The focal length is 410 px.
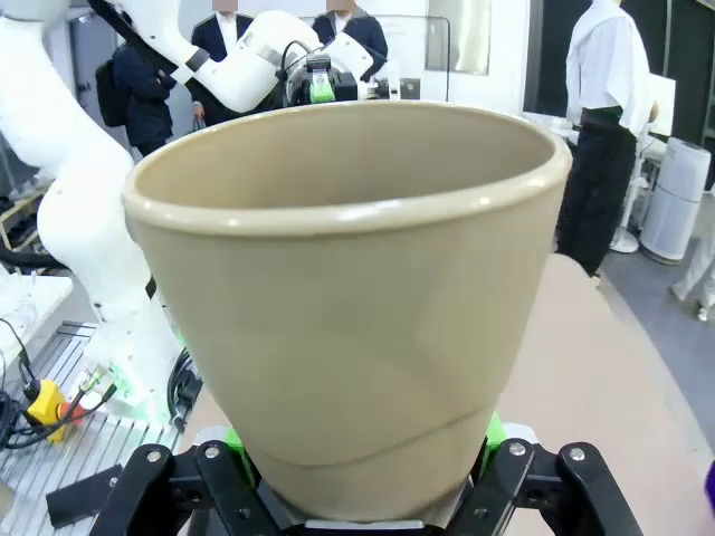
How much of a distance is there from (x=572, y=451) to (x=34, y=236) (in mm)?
2899

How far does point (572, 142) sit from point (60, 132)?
2570 mm

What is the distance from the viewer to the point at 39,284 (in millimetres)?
770

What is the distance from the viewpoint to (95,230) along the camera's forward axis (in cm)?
41.0

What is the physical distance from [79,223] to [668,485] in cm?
73.1

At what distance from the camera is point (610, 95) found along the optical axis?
1.461 m

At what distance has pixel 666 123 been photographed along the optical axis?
2.055 m

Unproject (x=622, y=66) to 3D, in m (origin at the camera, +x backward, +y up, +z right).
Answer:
(-1.336, 0.928, 1.137)

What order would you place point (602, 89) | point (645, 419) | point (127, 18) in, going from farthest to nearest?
point (602, 89)
point (127, 18)
point (645, 419)

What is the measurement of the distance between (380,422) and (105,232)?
0.488 meters

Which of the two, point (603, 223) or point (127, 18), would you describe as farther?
point (603, 223)

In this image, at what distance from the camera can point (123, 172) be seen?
0.478 m

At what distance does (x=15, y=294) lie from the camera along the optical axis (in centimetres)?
72.2

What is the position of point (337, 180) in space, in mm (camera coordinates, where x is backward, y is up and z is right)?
(-112, 28, -7)

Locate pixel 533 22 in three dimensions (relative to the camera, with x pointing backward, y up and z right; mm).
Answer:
(-2997, 2375, 1584)

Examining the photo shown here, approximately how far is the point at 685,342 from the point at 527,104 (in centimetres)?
269.4

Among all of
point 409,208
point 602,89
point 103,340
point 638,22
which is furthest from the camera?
point 638,22

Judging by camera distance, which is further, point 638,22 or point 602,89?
point 638,22

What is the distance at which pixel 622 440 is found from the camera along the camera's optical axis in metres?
0.372

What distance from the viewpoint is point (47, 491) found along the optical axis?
1.395 feet

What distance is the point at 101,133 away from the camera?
1.502 ft

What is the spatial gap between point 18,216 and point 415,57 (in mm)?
3450
